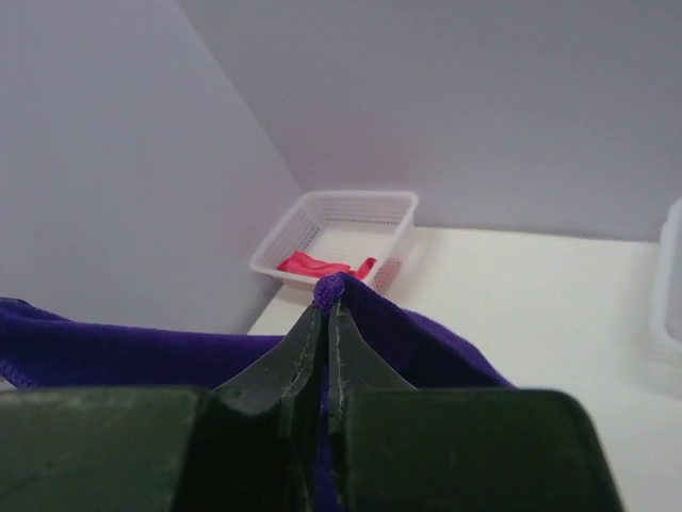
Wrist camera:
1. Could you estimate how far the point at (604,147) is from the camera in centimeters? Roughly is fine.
60 cm
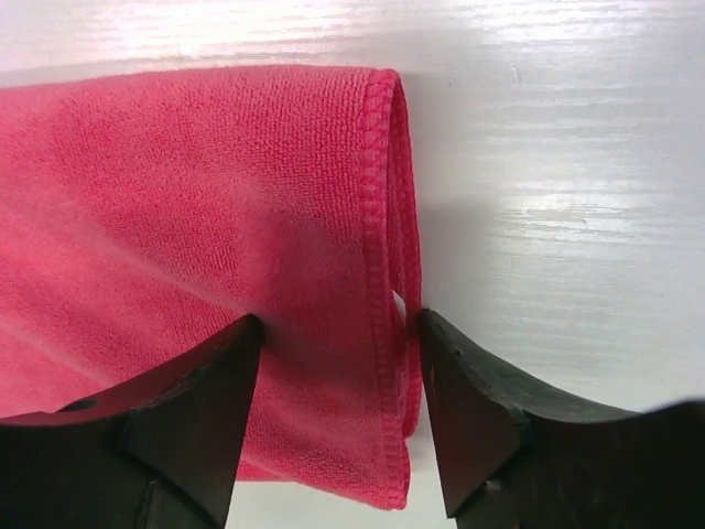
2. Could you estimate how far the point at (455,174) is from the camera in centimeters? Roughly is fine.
13 cm
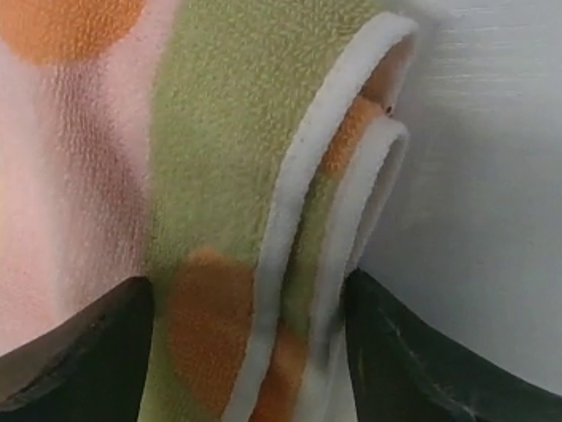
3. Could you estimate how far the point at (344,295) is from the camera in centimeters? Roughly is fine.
14 cm
